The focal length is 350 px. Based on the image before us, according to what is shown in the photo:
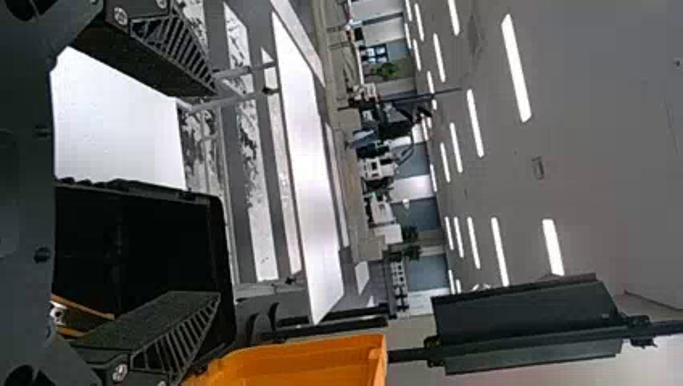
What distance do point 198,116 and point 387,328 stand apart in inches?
76.85

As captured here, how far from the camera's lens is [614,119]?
2517 millimetres

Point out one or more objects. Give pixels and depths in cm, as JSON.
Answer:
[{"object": "pale ceiling", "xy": [612, 161], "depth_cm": 262.2}]

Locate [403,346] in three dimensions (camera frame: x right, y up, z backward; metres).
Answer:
(0.386, -1.064, -2.384)

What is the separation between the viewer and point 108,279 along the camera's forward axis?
0.409 meters

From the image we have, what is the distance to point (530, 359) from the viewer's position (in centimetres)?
146.7

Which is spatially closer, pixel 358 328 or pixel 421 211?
pixel 358 328

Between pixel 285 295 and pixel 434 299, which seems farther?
pixel 285 295

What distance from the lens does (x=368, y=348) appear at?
1.222ft

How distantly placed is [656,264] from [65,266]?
3.114 meters

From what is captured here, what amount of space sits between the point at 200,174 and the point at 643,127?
9.167 feet

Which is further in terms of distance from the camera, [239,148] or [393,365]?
[239,148]

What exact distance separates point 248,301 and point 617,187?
2.808 m

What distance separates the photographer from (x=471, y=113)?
6.507m

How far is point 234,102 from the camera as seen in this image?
6.059ft

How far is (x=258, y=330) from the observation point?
2336 millimetres

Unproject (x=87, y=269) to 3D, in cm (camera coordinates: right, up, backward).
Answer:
(-29.0, -8.8, -38.8)

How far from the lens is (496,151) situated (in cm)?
547.1
